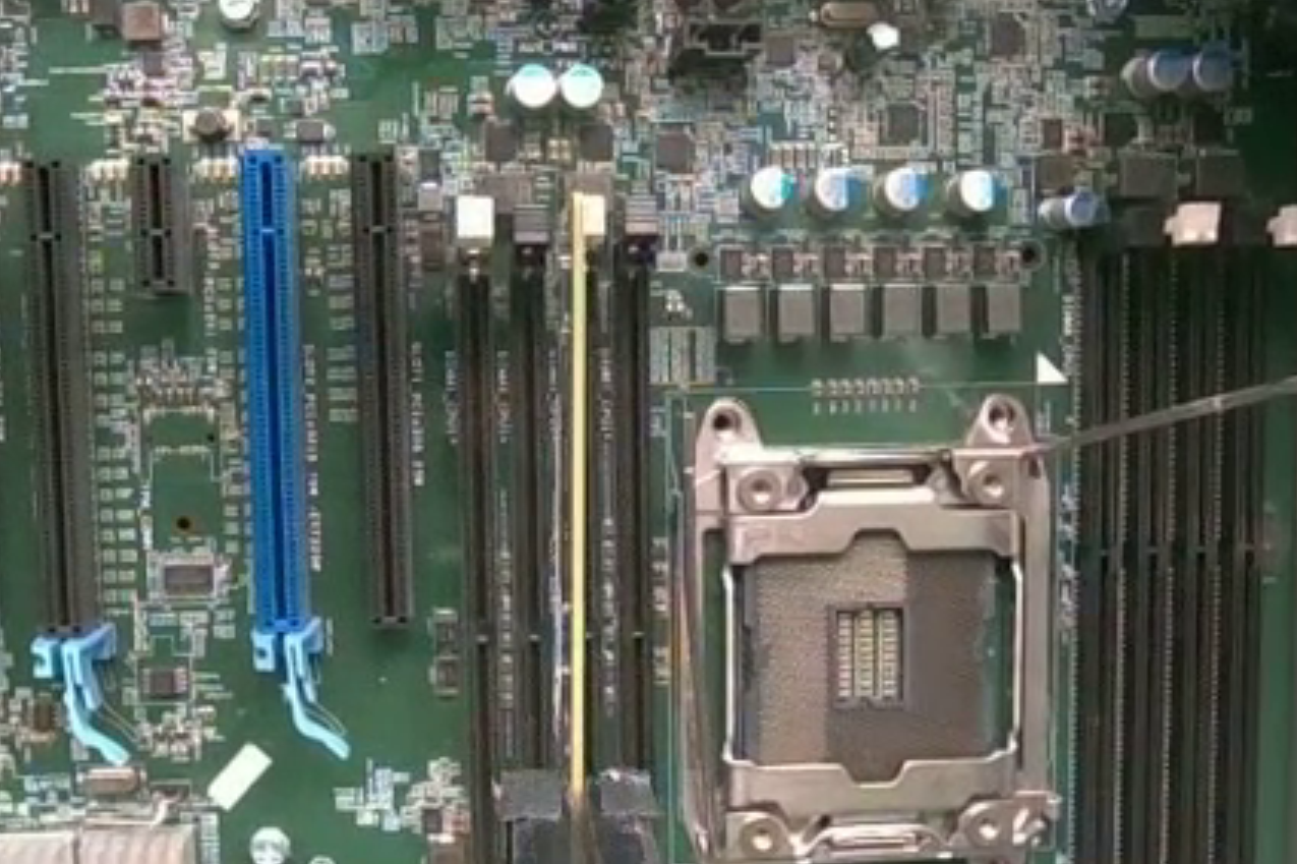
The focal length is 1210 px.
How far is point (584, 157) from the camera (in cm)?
23.6
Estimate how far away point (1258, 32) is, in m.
0.242
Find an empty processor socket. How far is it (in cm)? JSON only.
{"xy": [865, 630], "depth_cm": 24.2}
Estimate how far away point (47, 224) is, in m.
0.225
